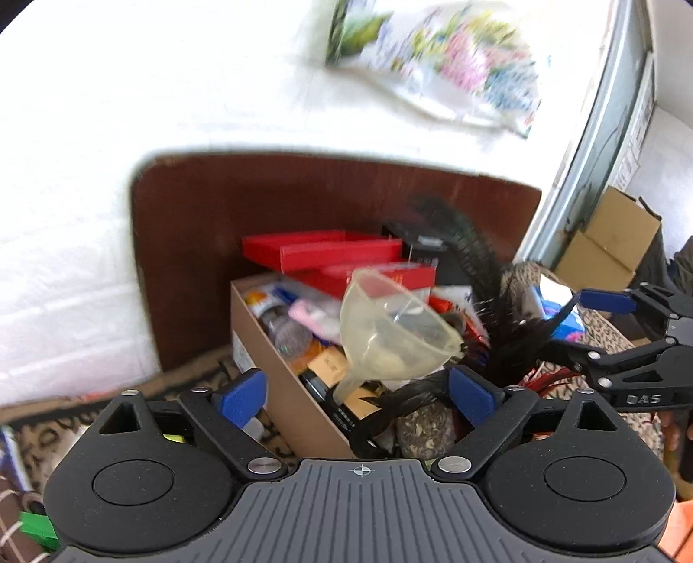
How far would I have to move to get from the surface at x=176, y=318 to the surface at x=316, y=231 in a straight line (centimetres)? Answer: 19.1cm
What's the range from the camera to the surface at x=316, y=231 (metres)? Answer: 0.376m
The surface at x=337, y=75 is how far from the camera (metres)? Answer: 0.282m
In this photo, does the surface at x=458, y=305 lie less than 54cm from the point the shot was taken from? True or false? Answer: true
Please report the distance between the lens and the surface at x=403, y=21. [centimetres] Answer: 21.2cm
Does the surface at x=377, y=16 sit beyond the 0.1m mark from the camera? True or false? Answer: true
